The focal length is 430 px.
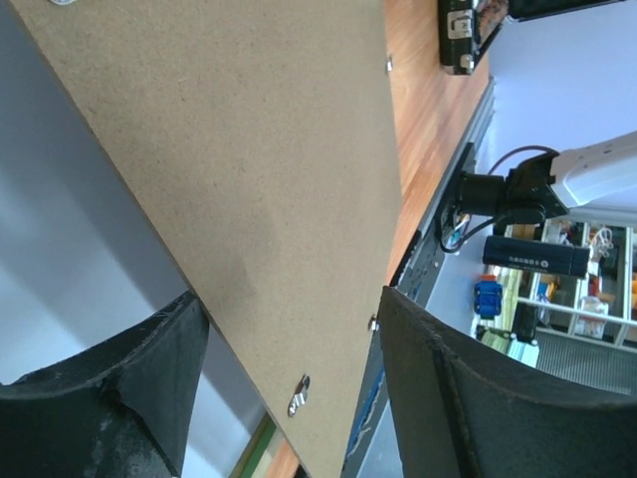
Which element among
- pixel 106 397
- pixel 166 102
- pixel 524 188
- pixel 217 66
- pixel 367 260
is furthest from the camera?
pixel 524 188

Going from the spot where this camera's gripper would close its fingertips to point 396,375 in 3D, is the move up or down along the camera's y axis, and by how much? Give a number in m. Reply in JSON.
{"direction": "down", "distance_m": 0.019}

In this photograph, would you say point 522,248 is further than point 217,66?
Yes

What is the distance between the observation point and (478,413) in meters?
0.070

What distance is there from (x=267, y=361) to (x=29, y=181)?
109 millimetres

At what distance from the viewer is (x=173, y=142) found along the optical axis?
0.121m

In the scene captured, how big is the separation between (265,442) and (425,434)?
21.8 cm

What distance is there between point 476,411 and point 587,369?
4.493m

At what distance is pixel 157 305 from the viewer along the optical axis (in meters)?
0.197

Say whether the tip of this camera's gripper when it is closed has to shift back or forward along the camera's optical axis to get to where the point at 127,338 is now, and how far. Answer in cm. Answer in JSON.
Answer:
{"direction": "back", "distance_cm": 5.6}

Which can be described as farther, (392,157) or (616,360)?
(616,360)

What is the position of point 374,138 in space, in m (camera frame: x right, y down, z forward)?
(0.040, -0.073, 0.316)

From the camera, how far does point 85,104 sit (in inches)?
3.73

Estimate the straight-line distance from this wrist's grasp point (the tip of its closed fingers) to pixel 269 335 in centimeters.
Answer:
3.5

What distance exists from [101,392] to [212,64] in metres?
0.109

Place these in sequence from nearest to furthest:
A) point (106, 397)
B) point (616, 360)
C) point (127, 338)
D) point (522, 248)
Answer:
point (106, 397) → point (127, 338) → point (522, 248) → point (616, 360)

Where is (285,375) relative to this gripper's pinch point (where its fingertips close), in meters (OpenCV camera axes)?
(-0.006, 0.042, 0.042)

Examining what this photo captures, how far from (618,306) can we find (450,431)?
4.600 meters

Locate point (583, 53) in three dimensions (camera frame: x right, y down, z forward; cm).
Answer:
(45.6, -32.0, 76.1)

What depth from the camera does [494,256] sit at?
990 mm

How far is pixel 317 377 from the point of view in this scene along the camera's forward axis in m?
0.225

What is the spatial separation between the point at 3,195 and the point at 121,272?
55 millimetres

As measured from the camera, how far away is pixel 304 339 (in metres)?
0.208

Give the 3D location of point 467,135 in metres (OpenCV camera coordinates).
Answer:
(0.241, -0.167, 0.712)

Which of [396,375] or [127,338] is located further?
[396,375]

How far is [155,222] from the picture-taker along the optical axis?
0.114 m

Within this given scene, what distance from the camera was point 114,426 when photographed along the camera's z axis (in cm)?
6.7
